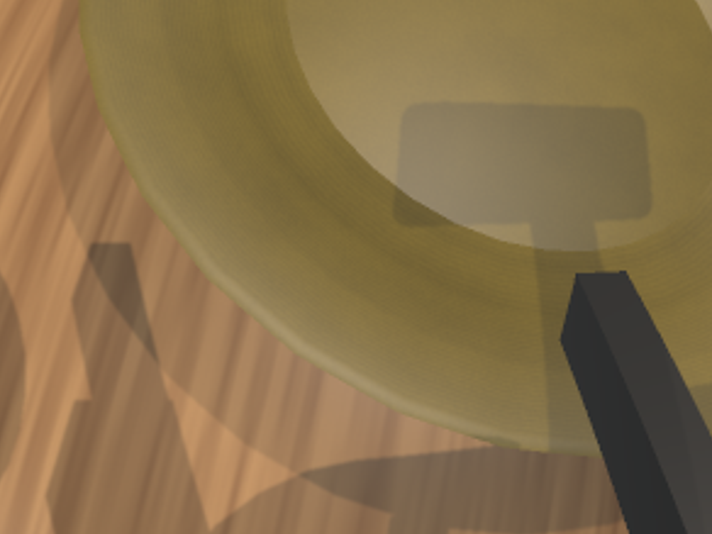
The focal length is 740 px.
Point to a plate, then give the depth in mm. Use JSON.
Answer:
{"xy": [484, 76], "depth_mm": 176}

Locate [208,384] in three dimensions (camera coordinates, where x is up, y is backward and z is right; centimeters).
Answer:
(-2.3, -14.4, -2.9)

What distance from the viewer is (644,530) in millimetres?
77

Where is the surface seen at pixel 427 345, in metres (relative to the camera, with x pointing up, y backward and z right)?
(-0.014, -0.135, 0.013)

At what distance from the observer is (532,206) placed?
6.55 inches

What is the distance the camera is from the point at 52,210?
5.83 inches

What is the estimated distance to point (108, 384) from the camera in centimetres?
13.9

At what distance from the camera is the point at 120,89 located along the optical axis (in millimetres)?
134

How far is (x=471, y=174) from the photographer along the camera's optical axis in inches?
6.53

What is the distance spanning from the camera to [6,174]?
0.486 feet

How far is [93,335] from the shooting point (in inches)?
5.58
